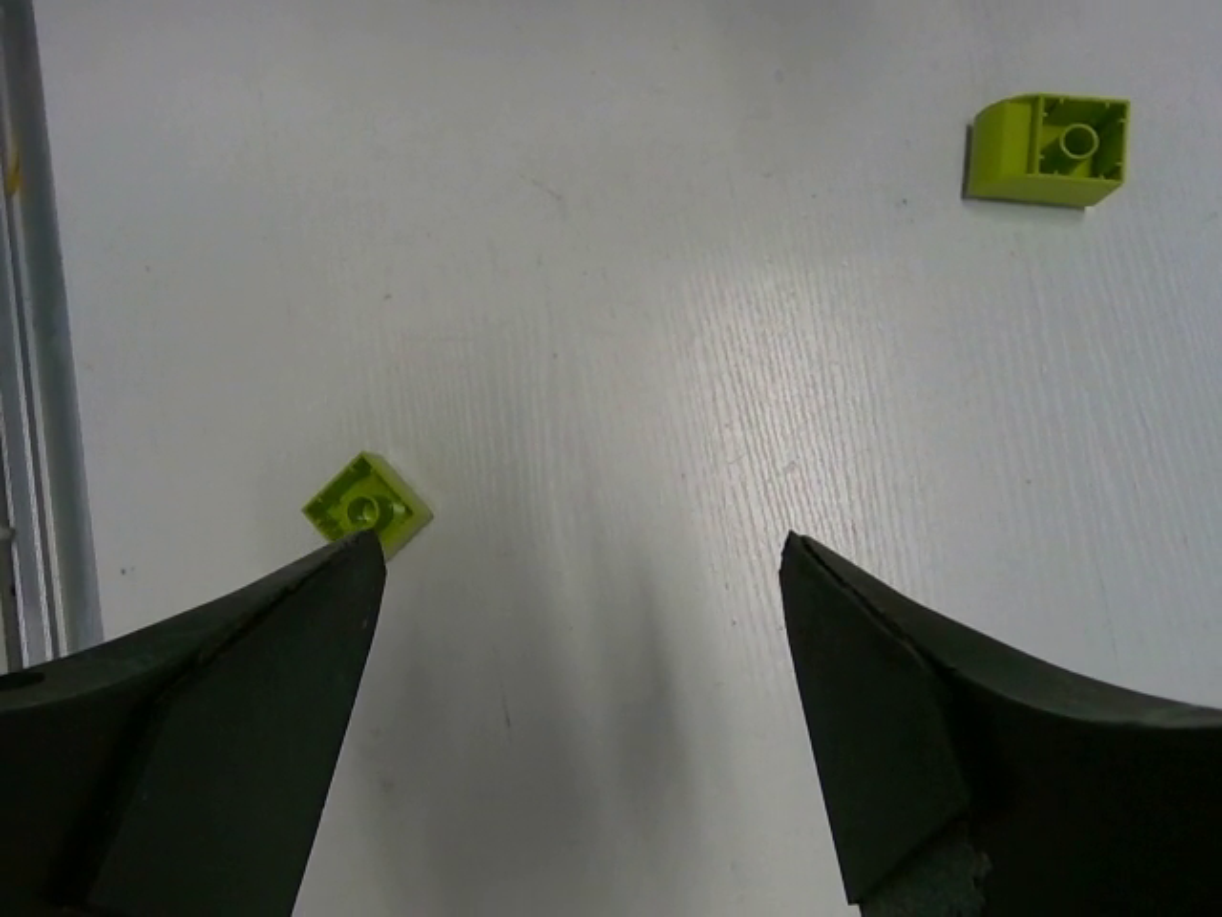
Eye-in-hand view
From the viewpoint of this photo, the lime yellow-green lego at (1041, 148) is 27.6cm away.
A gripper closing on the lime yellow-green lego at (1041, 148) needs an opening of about 3.7cm.
